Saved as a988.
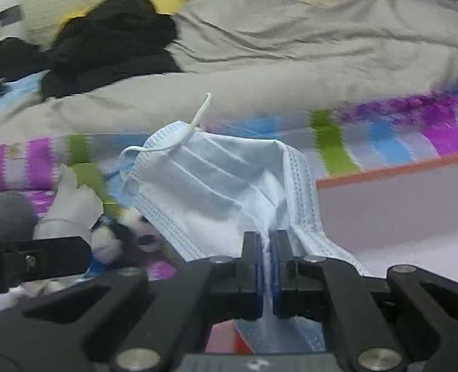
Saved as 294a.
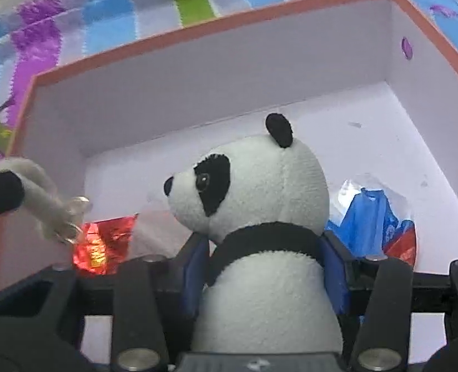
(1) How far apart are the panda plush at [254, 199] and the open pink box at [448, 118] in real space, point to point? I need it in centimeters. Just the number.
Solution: 21.9
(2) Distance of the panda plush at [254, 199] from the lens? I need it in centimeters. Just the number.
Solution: 14.3
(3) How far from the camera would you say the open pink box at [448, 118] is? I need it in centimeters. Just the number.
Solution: 28.2
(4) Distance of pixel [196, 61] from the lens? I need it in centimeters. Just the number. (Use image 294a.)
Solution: 34.8
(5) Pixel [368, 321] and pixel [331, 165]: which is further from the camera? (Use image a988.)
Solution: pixel [331, 165]
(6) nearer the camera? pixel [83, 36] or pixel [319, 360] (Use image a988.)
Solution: pixel [319, 360]
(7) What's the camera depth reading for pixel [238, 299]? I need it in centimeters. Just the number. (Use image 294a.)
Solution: 11.5
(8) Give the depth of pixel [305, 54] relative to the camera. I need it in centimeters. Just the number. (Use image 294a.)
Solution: 35.7
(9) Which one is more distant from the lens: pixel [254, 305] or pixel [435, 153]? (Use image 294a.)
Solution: pixel [435, 153]
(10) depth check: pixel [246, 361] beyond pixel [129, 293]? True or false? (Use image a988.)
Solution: false
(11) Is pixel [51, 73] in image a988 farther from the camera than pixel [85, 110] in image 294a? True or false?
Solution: true
